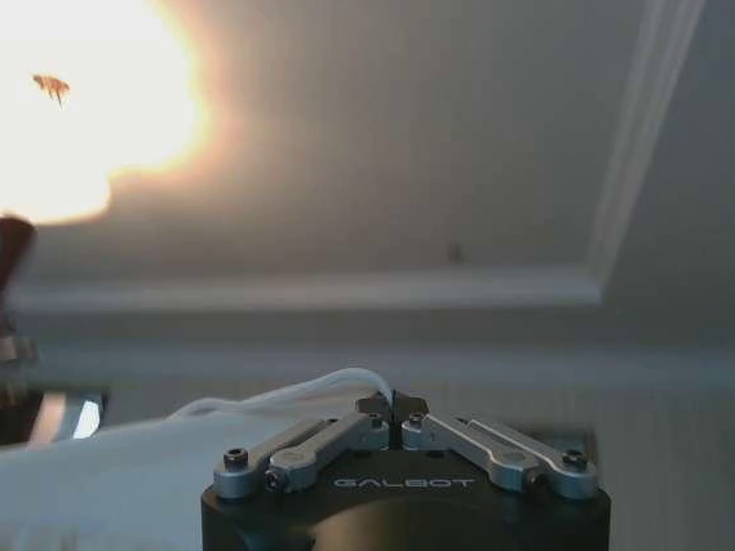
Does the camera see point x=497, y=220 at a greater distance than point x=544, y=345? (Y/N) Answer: N
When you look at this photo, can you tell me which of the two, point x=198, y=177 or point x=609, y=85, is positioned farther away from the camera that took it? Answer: point x=198, y=177
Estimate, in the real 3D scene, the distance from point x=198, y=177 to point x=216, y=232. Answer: approx. 0.49 metres
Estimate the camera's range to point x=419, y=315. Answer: approx. 3.13 metres
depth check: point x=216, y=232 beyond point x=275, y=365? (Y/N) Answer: N
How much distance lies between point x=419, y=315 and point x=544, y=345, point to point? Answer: approx. 0.93 metres
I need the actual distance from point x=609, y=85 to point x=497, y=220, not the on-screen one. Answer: approx. 0.81 metres
